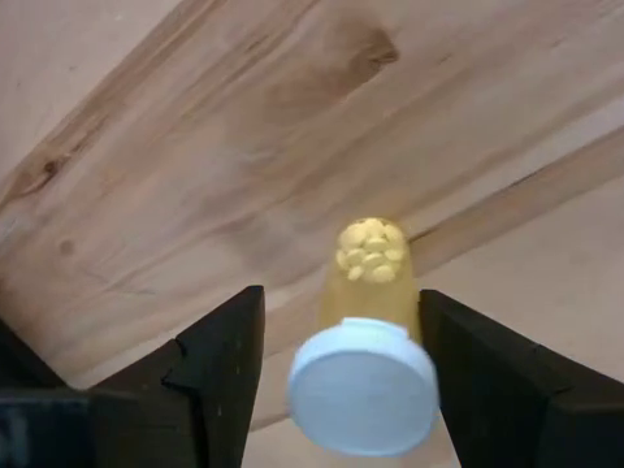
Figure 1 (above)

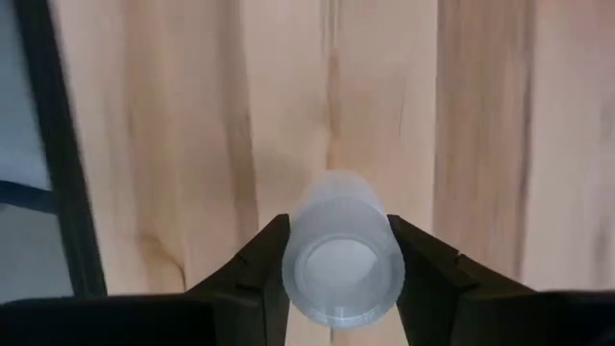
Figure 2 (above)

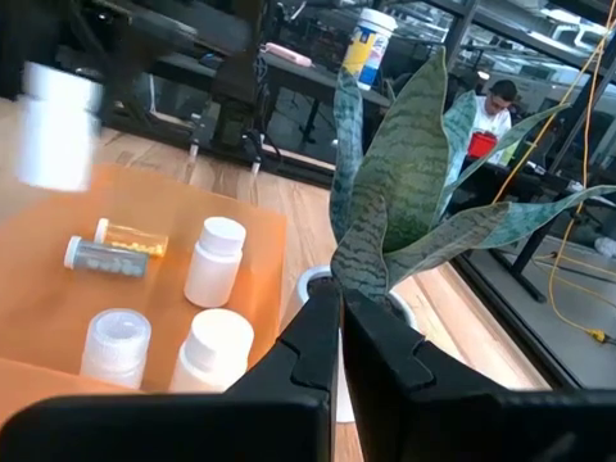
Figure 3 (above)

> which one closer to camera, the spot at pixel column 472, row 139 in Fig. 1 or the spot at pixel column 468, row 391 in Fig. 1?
the spot at pixel column 468, row 391 in Fig. 1
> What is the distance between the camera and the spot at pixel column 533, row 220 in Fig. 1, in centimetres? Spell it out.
twelve centimetres
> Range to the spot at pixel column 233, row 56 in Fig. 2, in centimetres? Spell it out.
fifteen centimetres
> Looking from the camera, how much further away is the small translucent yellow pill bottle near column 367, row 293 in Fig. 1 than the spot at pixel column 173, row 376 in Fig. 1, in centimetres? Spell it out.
three centimetres
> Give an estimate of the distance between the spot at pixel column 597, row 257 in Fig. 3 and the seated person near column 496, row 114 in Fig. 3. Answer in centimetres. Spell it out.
two hundred fifty centimetres
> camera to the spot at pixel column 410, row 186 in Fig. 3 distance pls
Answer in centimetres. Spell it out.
twenty-three centimetres
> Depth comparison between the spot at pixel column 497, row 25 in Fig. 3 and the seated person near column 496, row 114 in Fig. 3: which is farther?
the spot at pixel column 497, row 25 in Fig. 3
